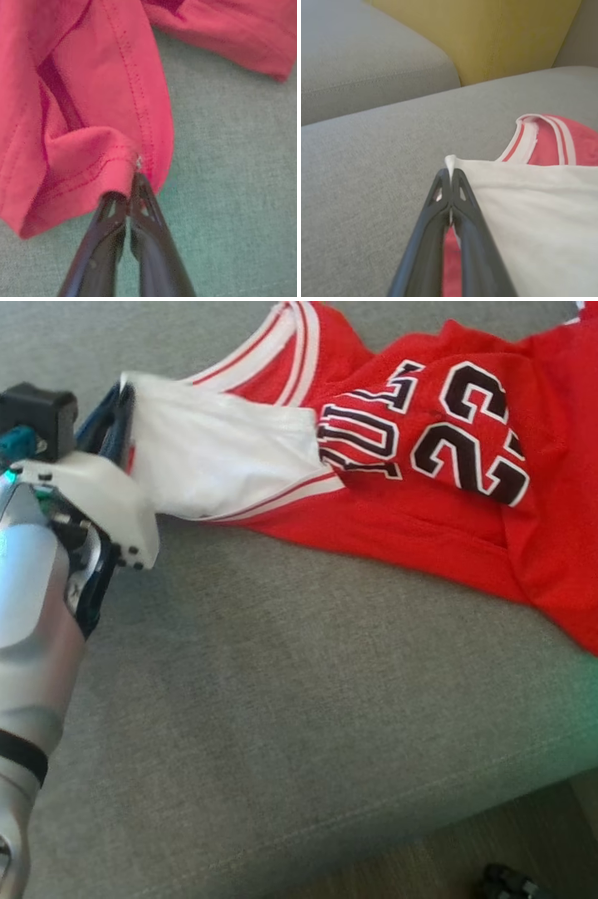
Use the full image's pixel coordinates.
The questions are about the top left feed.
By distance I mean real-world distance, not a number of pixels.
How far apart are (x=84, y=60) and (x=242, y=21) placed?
0.094 metres

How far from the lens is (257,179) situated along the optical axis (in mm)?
161

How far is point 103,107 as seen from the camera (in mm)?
135

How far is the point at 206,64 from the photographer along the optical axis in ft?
0.561

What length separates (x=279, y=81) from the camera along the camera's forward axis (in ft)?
0.589

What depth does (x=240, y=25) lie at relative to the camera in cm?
15.9

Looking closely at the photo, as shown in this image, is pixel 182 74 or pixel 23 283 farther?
pixel 182 74

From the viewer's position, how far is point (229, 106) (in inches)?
6.53

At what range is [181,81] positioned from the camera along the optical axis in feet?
0.538

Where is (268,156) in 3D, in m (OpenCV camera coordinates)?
(0.071, 0.005, 0.164)

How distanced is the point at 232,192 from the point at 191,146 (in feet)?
0.116

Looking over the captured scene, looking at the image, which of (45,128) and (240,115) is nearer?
(45,128)

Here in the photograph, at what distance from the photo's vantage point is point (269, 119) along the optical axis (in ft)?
0.557

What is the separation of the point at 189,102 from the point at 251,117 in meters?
0.039

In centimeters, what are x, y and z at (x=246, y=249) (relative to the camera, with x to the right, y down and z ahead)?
(5.6, 5.8, 15.6)

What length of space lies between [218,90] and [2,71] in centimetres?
11.9
